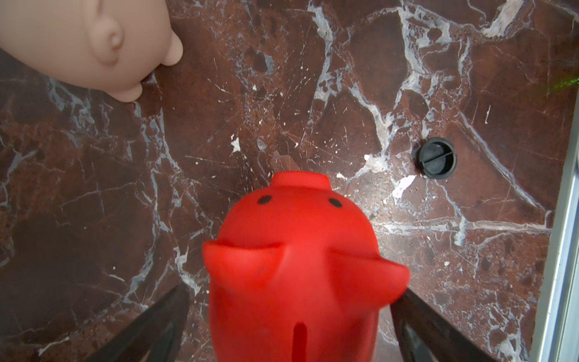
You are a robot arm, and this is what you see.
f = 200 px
Query: If a cursor moved straight across the picture from right to left, would it pass the peach piggy bank located at (x=97, y=44) before the red piggy bank located at (x=302, y=285)?
(a) no (b) yes
Result: a
Query: To switch this shot from landscape to portrait, suppose you rotate it a quarter turn to the left, counterclockwise. Would the red piggy bank located at (x=302, y=285) then sit below or above the peach piggy bank located at (x=97, y=44)?
(a) above (b) below
Result: a
Query: If you convert top-origin pixel y to y-up coordinates using y' = height - y, which has the smaller y', the peach piggy bank located at (x=97, y=44) or the red piggy bank located at (x=302, y=285)?
(a) the peach piggy bank (b) the red piggy bank
Result: b
Query: If the picture loses rows of pixels from its top, does the red piggy bank located at (x=302, y=285) outlast the peach piggy bank located at (x=97, y=44)?
(a) yes (b) no
Result: a
